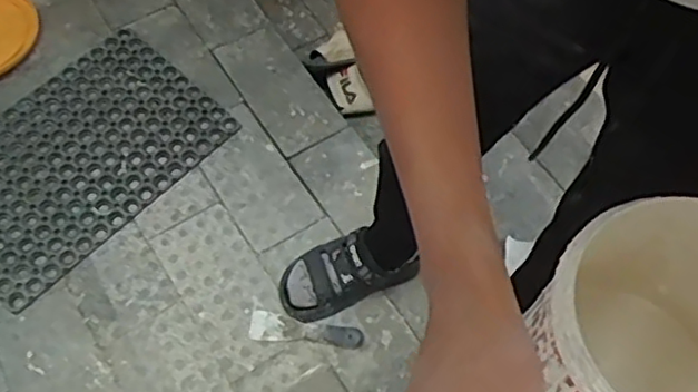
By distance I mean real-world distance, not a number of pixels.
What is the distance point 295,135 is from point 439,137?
1.07 m

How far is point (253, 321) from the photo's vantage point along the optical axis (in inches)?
47.55

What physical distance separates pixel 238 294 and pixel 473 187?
3.168ft

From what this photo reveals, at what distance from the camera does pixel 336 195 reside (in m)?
1.34

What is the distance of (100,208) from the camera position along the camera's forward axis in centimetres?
128.0

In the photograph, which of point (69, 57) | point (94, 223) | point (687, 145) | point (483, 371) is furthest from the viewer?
point (69, 57)

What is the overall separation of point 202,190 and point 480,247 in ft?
3.48

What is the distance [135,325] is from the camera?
118.8 cm

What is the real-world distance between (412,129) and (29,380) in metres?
1.05

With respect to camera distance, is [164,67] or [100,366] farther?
[164,67]

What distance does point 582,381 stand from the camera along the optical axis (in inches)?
17.29

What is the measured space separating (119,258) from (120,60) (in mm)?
448

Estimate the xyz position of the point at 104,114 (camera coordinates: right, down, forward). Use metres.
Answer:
(-0.495, -0.165, 1.370)

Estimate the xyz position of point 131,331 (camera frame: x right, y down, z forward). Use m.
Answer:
(-0.378, 0.235, 1.186)

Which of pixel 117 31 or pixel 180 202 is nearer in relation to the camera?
pixel 180 202

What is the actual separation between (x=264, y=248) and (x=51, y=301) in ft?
1.27

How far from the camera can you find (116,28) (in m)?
1.48

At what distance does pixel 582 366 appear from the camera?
440mm

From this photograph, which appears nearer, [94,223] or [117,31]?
[94,223]

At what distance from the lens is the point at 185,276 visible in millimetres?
1243

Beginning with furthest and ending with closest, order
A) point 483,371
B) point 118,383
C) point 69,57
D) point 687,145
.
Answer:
1. point 69,57
2. point 118,383
3. point 687,145
4. point 483,371

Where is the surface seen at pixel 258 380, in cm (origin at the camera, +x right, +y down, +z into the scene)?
(-15.5, 31.4, 117.4)

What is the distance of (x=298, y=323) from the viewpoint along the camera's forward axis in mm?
1205
